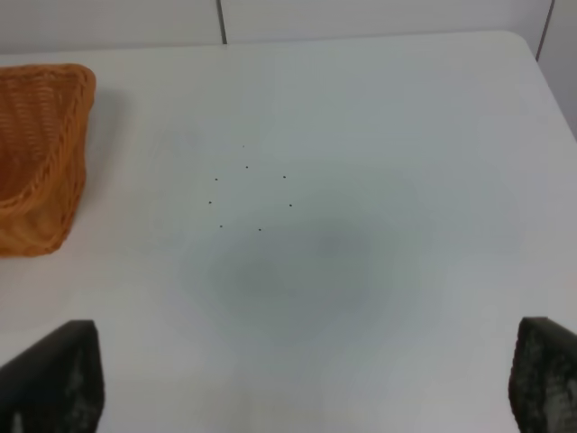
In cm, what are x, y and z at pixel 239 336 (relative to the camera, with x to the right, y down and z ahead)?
(-3.8, 8.9, 41.2)

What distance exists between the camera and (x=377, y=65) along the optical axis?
0.650m

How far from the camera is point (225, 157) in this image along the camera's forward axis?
0.548 meters

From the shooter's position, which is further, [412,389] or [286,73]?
[286,73]

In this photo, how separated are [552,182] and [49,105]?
1.573ft

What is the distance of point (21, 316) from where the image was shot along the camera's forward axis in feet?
1.415

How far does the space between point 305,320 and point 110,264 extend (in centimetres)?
17.2

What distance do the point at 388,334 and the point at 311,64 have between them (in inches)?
14.50

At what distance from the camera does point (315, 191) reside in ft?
1.679

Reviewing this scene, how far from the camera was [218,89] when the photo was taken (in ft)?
2.060

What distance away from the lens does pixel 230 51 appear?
682mm

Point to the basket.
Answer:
[41, 161]

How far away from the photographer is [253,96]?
2.022 feet

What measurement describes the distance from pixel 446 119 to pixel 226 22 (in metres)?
0.303

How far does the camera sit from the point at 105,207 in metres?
0.507

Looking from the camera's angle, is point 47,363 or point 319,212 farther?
point 319,212

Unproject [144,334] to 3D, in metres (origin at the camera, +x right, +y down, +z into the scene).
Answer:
(-0.110, 0.088, 0.416)

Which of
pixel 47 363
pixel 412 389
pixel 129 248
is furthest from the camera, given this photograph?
pixel 129 248
